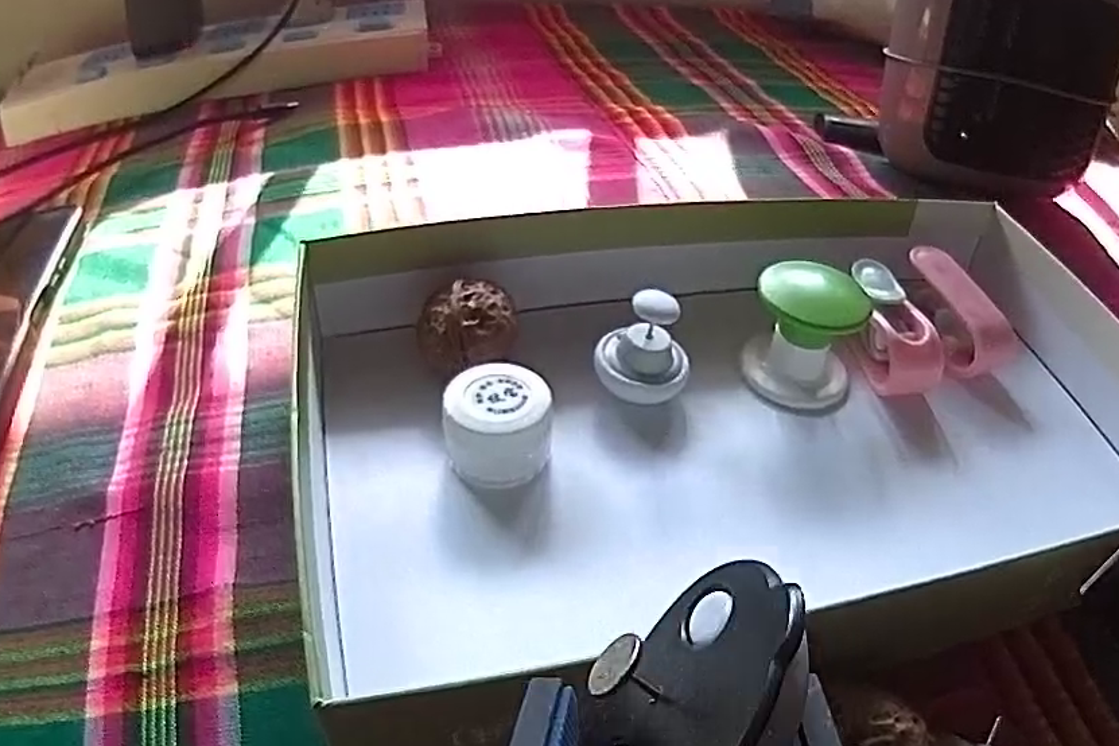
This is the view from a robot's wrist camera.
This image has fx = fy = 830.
Working leftmost-first in the camera view, which should be grasped before the other, the green-topped stopper near column 807, row 327 or the brown ball near column 467, row 313? The brown ball
A helper must lay a rope straight from the camera to one object. Which requires the longest rope, the brown ball near column 467, row 313 or the black-and-grey round mouse near column 694, row 731? The brown ball
If they were matching objects, which would take up fewer pixels in this wrist-camera shot, the brown ball near column 467, row 313 or the black-and-grey round mouse near column 694, row 731? The brown ball
After turning the picture upside down, would the white jar near column 497, row 426 end up nearer the top edge than the brown ball near column 467, row 313? Yes
Taking image rows numbered from the bottom, is the row of the white jar near column 497, row 426 minus the row of the brown ball near column 467, row 313 positive or negative? Negative
If a gripper meant to grasp the rightmost of the white jar near column 497, row 426 or the green-topped stopper near column 807, row 327 in the image slipped onto the other one, which did it end up grasping? The white jar
